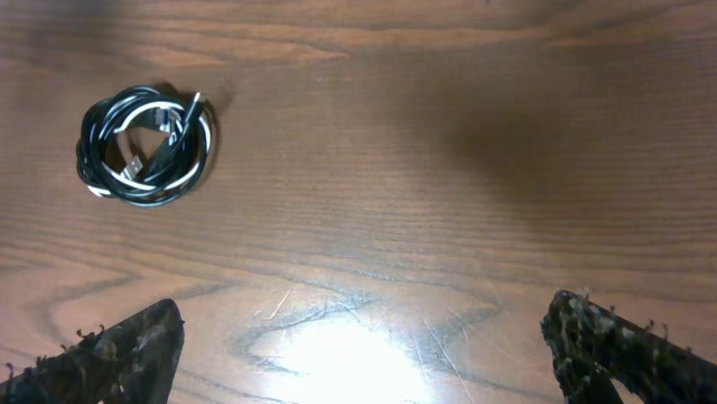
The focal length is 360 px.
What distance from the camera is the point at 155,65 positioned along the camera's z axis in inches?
12.41

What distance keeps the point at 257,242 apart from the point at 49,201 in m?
0.21

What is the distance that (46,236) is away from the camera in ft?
1.05

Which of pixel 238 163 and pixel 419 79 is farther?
pixel 238 163

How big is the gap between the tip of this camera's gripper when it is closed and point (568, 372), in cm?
5.3

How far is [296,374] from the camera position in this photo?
0.26 m

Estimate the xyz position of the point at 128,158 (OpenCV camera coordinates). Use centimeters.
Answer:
(-19.5, -3.6, 31.0)

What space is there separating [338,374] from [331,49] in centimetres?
23.9

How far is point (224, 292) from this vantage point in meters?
0.28

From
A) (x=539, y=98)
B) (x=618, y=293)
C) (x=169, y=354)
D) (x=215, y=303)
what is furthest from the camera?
(x=215, y=303)

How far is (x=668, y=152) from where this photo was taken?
0.738 ft

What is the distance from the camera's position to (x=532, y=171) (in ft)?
0.79

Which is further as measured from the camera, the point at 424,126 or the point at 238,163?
the point at 238,163

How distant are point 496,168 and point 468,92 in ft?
0.19

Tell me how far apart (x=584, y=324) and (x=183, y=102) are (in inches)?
12.48

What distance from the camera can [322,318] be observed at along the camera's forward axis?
10.21 inches

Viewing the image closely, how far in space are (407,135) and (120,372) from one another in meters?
0.22

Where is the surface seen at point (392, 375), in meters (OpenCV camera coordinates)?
(0.025, 0.118, 0.245)

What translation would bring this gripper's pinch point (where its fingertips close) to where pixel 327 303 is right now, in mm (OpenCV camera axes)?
(-20, 39, 165)

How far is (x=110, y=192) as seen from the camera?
0.29m

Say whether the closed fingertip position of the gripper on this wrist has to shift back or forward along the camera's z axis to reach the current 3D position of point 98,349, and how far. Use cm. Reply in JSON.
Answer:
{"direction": "back", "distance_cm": 2.9}

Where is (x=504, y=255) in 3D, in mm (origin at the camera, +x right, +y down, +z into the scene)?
(98, 36, 238)

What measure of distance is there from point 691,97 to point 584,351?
23.5 centimetres

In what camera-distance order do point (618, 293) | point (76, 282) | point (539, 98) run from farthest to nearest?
point (76, 282), point (539, 98), point (618, 293)

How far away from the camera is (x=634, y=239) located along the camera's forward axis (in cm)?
22.3

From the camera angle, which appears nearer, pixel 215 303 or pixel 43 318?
pixel 215 303

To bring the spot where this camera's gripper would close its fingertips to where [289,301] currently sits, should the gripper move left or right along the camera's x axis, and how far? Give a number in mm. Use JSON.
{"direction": "left", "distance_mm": 48}
